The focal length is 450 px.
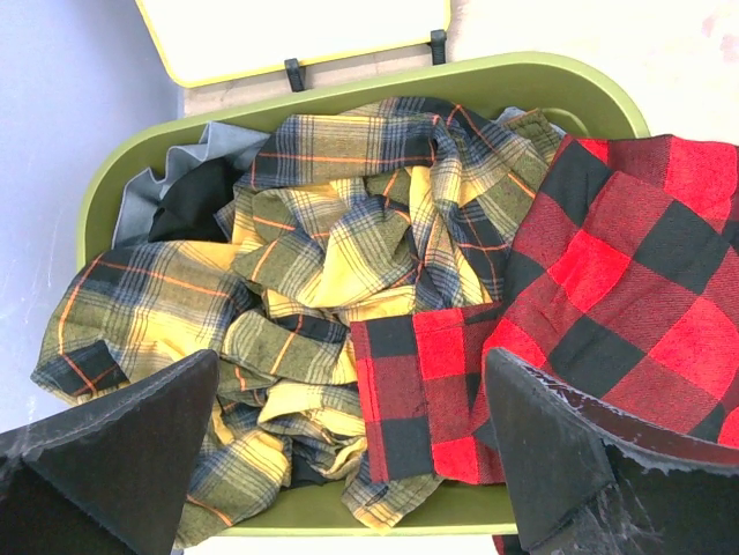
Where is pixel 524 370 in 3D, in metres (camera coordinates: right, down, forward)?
(0.040, 0.024, 0.119)

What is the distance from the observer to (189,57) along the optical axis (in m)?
0.464

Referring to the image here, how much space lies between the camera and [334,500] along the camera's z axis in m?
0.301

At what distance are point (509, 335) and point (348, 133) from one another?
0.169 m

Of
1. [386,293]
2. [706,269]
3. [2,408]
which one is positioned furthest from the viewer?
[2,408]

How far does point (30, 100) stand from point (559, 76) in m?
0.414

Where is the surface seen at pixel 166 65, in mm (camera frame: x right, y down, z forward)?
(-222, -230, 473)

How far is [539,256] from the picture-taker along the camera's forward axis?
0.260 metres

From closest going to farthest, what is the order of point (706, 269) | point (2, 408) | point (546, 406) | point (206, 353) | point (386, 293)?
1. point (546, 406)
2. point (206, 353)
3. point (706, 269)
4. point (386, 293)
5. point (2, 408)

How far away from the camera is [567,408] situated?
3.61 inches

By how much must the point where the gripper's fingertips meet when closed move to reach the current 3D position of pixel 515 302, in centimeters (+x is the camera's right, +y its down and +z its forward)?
(8.6, -1.3, 10.2)

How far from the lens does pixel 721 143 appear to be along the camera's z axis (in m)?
0.231

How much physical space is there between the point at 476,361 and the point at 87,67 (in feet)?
1.500

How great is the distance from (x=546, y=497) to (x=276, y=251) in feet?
0.801

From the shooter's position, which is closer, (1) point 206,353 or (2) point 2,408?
(1) point 206,353

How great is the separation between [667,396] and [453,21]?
40.2 centimetres

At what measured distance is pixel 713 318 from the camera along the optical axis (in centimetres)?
22.5

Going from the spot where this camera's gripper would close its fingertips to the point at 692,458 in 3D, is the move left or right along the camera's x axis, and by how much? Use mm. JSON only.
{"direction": "right", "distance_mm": 51}

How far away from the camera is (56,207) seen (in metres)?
0.386

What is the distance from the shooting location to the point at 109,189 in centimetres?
32.6

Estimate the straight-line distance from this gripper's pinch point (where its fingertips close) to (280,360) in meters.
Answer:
0.168

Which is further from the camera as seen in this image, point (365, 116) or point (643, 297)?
point (365, 116)

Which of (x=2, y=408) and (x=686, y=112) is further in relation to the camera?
(x=686, y=112)

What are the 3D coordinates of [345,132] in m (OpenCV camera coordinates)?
(-0.020, -0.101, 0.304)

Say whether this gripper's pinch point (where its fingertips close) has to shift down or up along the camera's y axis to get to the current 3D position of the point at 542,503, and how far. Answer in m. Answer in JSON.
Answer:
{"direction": "down", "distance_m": 0.025}

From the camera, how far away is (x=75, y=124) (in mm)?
415

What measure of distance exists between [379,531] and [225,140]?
0.882 ft
